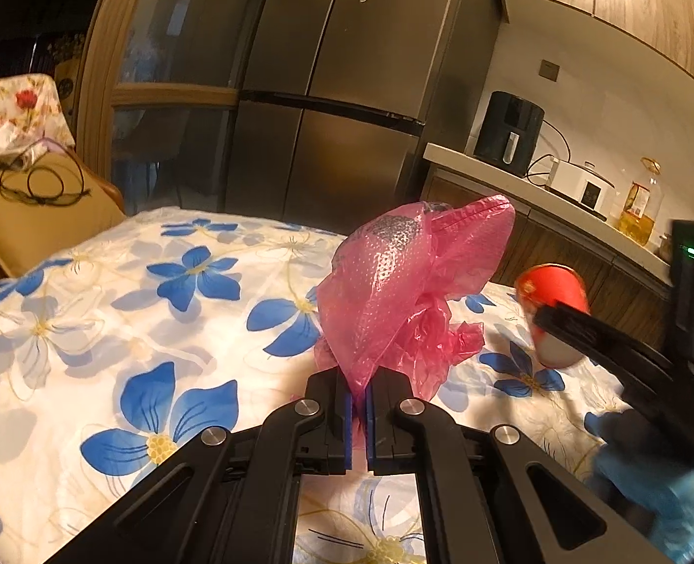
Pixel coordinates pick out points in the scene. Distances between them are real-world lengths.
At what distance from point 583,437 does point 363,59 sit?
0.899 meters

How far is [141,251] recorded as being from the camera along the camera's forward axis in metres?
0.264

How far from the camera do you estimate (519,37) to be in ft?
2.825

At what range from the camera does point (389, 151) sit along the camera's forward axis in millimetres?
736

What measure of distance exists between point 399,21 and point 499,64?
73.2cm

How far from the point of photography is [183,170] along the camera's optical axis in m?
1.005

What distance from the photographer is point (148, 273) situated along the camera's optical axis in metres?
0.234

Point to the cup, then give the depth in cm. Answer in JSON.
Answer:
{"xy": [552, 287], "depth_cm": 22.4}

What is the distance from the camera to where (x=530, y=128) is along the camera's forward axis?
2.861ft

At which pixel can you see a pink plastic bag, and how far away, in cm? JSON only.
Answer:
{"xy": [400, 282], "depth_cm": 10.8}

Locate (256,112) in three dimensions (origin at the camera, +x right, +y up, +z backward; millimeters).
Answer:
(-325, 590, -917)

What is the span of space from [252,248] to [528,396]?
31.6 centimetres

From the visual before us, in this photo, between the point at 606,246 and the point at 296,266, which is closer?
the point at 296,266

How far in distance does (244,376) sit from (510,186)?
0.786 meters

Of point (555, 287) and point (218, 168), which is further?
point (218, 168)

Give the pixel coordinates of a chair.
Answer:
[40,208]

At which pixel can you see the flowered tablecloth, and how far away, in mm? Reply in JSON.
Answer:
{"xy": [114, 322], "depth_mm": 170}

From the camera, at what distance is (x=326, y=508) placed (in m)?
0.119

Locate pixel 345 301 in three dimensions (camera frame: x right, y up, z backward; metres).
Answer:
(-0.001, -0.007, -0.111)

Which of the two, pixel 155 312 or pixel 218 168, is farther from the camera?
pixel 218 168

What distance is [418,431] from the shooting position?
0.225ft

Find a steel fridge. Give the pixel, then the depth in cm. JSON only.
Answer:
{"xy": [336, 100], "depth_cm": 74.9}
